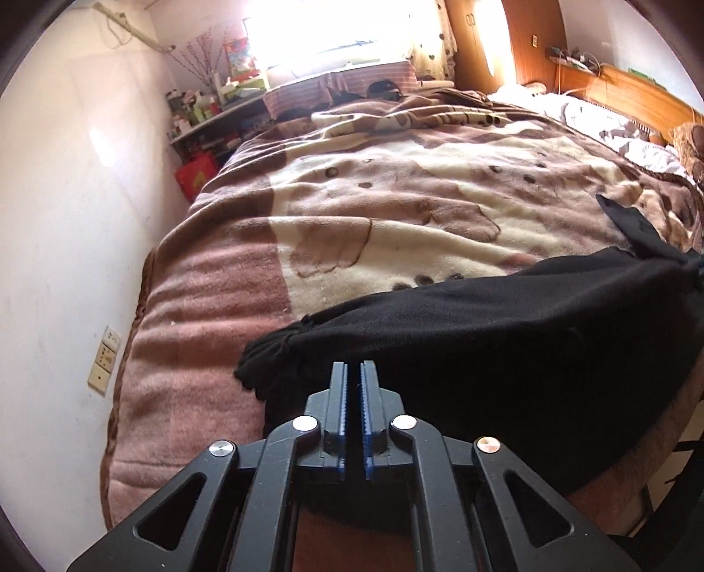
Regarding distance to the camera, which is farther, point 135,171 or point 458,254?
point 135,171

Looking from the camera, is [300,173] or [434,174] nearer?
[434,174]

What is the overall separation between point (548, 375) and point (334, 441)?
0.154 meters

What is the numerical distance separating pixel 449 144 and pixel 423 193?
30.0cm

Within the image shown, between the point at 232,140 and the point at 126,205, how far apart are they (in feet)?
3.015

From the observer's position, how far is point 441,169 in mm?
525

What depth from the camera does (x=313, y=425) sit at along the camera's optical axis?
7.5cm

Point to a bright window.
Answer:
(325, 26)

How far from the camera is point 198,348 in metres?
0.281

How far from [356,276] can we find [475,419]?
0.254 metres

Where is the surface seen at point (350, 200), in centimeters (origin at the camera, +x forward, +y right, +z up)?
(48.7, -0.3, 18.5)

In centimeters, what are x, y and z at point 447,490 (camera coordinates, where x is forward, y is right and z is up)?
(5.0, 2.3, -4.6)

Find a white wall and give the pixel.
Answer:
(66, 219)

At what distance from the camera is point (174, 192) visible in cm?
133.4

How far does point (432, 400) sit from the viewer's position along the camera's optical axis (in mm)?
149

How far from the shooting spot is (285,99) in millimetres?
1098

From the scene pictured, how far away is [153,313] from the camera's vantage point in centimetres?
33.2

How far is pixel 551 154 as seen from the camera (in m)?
0.551

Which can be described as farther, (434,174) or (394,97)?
(394,97)
